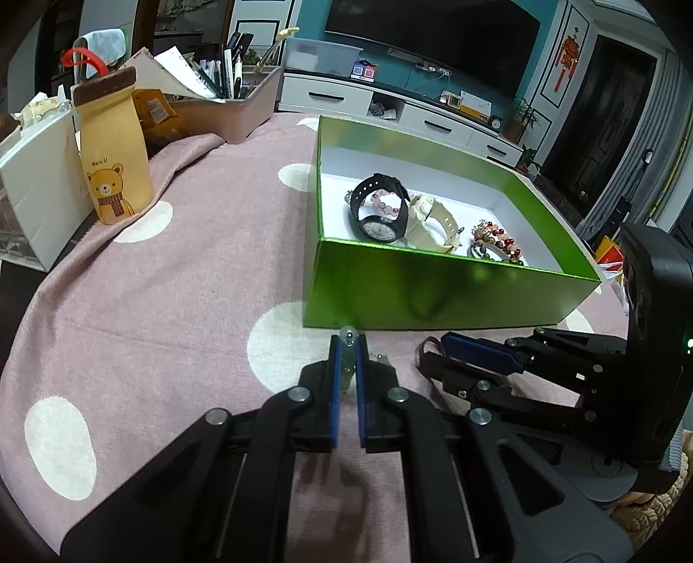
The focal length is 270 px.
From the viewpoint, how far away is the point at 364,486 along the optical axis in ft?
0.354

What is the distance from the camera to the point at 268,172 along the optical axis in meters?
0.281

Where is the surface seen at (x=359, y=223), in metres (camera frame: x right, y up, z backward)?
(0.012, 0.045, -0.232)

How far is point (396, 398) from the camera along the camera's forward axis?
7.7 centimetres

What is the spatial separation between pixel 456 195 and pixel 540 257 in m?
0.143

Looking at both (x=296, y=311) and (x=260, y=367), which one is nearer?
(x=260, y=367)

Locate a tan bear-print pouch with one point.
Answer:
[114, 160]

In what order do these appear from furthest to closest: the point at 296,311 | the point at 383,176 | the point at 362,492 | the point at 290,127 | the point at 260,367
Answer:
the point at 290,127 → the point at 383,176 → the point at 296,311 → the point at 260,367 → the point at 362,492

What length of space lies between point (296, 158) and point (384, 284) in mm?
254

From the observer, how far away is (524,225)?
290mm

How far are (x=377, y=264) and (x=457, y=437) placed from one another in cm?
8.4

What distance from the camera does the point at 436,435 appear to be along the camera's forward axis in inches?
2.37

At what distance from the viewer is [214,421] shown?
6.3 cm

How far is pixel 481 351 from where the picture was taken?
0.146m

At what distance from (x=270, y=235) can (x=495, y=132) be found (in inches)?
89.54

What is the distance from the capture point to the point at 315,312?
0.154 meters

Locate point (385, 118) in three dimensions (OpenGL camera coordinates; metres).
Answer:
(0.280, 1.131, -1.673)

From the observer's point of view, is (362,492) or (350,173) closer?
(362,492)
